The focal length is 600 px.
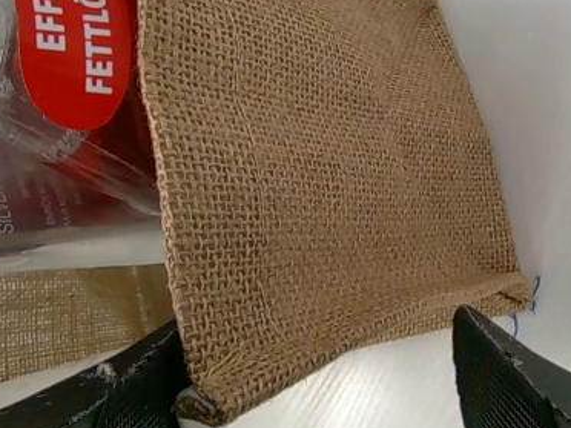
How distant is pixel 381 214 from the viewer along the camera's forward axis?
168 millimetres

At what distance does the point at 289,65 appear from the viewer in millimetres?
157

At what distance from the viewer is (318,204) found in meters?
0.147

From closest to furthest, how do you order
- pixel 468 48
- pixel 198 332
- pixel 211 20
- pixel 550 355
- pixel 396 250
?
pixel 198 332, pixel 211 20, pixel 396 250, pixel 550 355, pixel 468 48

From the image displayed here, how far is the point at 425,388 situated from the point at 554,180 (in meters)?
0.099

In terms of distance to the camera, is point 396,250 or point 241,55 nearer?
point 241,55

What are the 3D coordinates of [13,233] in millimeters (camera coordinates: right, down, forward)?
(-65, 5, 150)

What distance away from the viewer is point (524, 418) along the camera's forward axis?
0.296ft

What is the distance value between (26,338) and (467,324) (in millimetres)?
215

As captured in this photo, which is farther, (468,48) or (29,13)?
(468,48)

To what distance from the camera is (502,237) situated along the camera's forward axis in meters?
0.218

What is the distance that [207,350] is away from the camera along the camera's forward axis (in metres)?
0.111

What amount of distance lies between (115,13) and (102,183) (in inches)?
1.54

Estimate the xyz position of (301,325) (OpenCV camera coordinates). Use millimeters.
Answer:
(4, 24, 128)

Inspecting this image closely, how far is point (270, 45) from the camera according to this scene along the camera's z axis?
15.3cm

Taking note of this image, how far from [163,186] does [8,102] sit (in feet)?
0.117

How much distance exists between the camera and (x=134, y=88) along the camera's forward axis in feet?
0.423

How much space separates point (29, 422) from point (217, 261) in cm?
4.7

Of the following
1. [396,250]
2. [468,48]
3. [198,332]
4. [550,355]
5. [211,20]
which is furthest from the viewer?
[468,48]

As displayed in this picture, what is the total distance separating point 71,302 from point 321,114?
7.41 inches

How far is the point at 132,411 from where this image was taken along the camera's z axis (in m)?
0.095

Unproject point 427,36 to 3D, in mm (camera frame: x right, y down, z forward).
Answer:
(57, -71, 238)

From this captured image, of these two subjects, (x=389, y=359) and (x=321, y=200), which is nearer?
(x=321, y=200)
